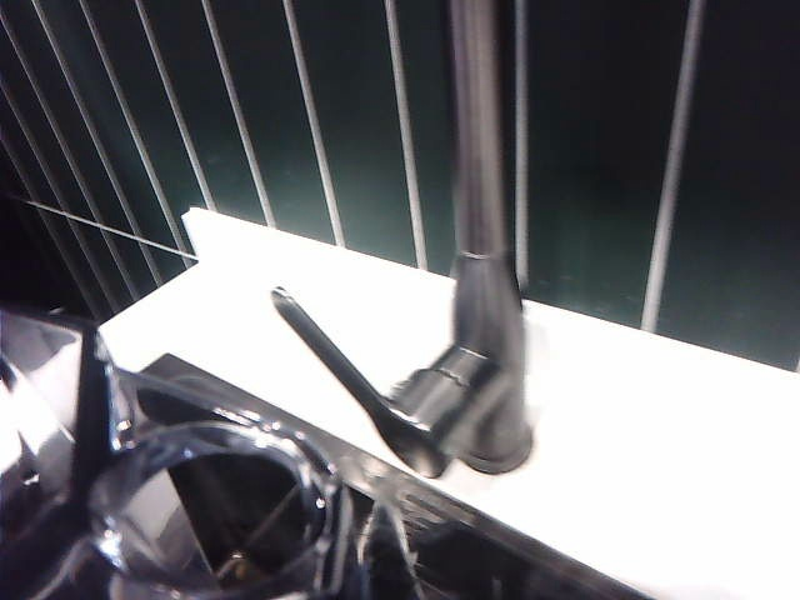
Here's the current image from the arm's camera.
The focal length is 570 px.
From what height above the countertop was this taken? ~11.0 in.
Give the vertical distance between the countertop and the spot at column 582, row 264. ~3.6 in.
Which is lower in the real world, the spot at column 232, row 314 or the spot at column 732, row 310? The spot at column 232, row 314.
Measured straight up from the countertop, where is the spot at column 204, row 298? ~0.0 in.
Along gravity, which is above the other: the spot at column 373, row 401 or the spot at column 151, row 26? The spot at column 151, row 26.
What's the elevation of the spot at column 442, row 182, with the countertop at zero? ~5.0 in.
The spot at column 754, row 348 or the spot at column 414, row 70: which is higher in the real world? The spot at column 414, row 70.
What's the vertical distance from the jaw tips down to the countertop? ~7.7 in.
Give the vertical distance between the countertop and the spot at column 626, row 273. ~3.6 in.
